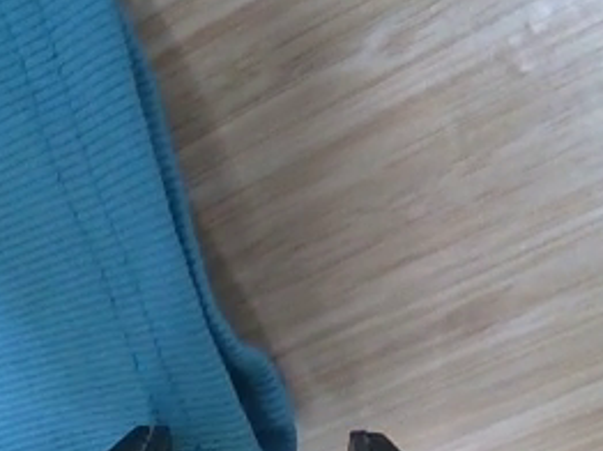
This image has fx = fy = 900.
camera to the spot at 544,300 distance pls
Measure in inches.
Approximately 5.8 in.
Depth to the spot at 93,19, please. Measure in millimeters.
Maybe 130 mm.
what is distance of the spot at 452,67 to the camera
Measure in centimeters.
Estimated at 13.4 cm.
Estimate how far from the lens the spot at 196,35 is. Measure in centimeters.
Around 13.4 cm.
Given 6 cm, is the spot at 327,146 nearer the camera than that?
no
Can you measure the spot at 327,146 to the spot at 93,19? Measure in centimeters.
Straight line: 3.8 cm.
